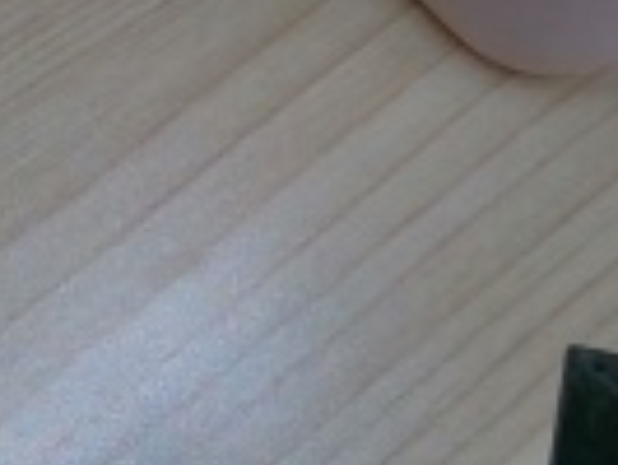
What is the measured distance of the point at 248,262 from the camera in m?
0.159

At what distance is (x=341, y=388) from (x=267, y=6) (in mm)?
69

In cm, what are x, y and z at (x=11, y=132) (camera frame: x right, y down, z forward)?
(-4.9, -1.7, 16.2)

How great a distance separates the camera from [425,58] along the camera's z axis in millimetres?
180

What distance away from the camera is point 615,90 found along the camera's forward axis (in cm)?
18.3

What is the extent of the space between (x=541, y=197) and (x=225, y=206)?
5.1cm

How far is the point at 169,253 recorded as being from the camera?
0.158 m

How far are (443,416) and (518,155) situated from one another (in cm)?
4.7

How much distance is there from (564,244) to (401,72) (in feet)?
0.128

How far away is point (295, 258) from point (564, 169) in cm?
4.7

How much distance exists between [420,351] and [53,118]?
0.070m

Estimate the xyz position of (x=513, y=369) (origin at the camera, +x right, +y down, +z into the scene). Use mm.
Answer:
(30, 21, 158)

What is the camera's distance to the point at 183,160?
16.5 cm

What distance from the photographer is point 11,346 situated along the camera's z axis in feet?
0.483

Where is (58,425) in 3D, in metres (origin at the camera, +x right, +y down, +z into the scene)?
(-0.037, 0.028, 0.143)

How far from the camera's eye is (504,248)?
167 mm

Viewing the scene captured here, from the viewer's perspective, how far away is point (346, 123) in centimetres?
17.3

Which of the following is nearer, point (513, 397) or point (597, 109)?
point (513, 397)

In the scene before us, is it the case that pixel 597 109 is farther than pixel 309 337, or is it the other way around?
pixel 597 109

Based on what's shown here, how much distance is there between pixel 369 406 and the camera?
0.152 meters
